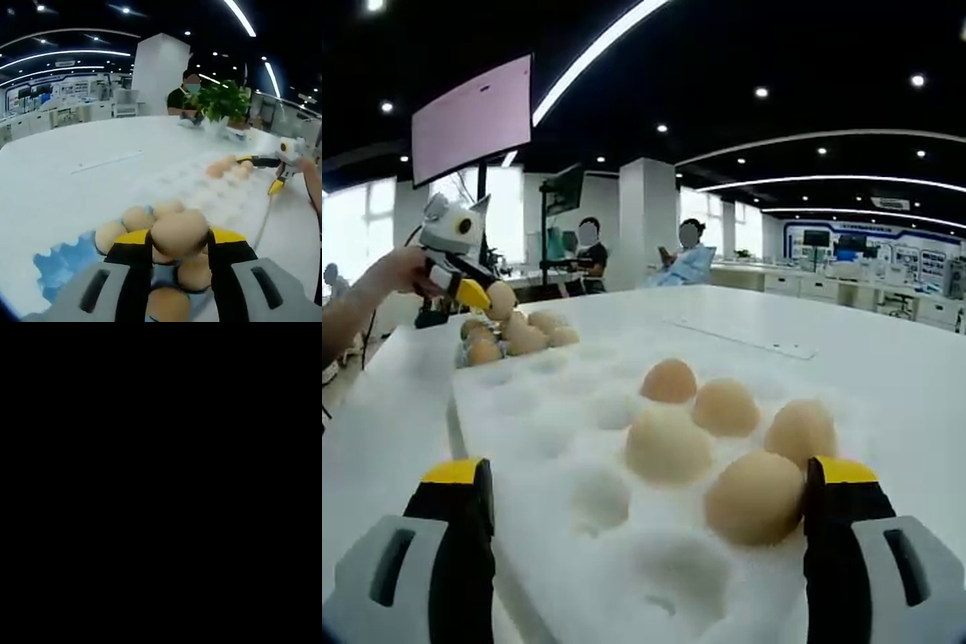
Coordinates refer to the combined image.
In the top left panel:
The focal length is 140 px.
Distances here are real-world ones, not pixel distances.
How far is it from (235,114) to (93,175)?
0.721 meters

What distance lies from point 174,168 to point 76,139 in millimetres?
475

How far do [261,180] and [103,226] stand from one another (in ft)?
1.200

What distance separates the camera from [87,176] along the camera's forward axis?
0.320 metres

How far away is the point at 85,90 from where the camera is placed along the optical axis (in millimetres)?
4339

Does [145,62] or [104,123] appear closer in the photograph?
[104,123]

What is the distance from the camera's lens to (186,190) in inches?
10.09

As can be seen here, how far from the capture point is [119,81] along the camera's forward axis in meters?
4.517

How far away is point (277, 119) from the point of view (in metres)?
3.923

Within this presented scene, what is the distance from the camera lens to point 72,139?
1.786 ft

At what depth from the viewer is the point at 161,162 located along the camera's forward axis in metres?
0.418

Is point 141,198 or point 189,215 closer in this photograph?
point 189,215

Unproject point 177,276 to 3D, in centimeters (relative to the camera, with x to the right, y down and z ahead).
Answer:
(1.3, 11.7, 10.8)

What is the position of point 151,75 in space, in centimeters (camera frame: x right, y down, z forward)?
(-29.0, -210.2, 305.4)

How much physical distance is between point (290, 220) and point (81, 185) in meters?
0.494

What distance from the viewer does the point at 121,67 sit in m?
4.175

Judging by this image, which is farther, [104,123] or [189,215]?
[104,123]
